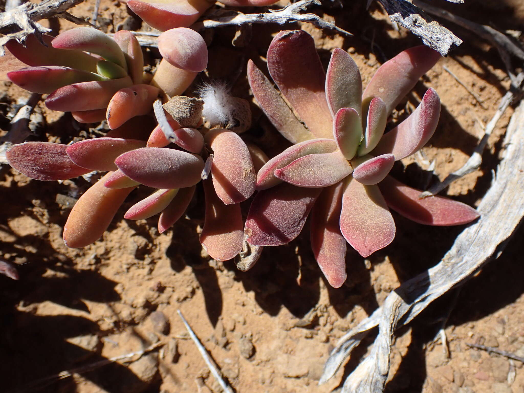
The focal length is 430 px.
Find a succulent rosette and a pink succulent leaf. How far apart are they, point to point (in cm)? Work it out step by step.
Succulent rosette: at (341, 152), depth ≈ 11.7 cm
Pink succulent leaf: at (301, 78), depth ≈ 12.1 cm
Difference across the image ≈ 2.4 cm
Depth difference = 12.1 − 11.7 = 0.4 cm
Straight-line distance = √(difference across the image² + depth difference²) = √(2.4² + 0.4²) = 2.4 cm
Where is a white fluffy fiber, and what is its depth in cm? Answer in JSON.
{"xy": [217, 103], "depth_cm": 12.2}
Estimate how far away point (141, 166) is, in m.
0.097
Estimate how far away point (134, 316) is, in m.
0.146
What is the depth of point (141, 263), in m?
0.145
